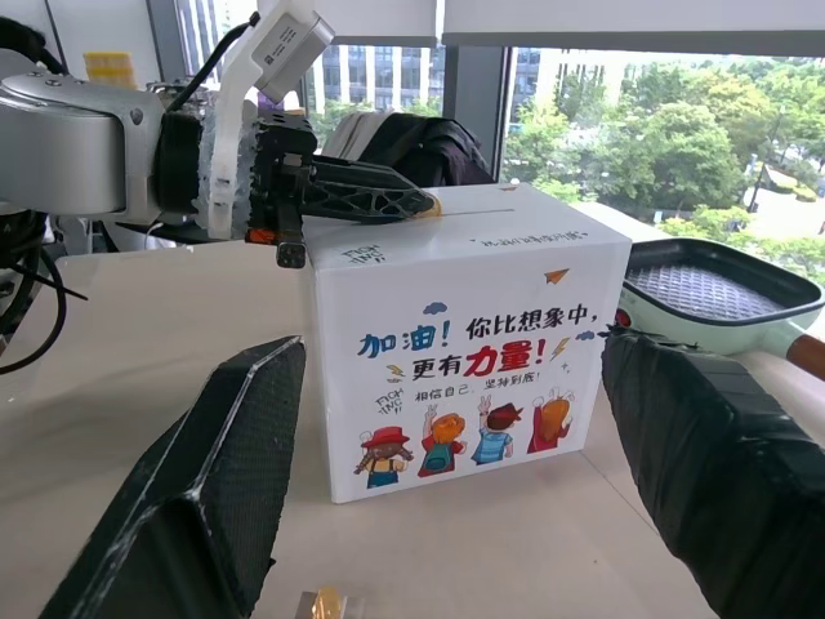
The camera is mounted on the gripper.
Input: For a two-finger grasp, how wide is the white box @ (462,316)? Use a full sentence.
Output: The physical width of the white box @ (462,316) comes out to 15.3 cm.
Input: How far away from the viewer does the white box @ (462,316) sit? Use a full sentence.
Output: Along the camera's viewing axis, the white box @ (462,316) is 25.2 cm out.
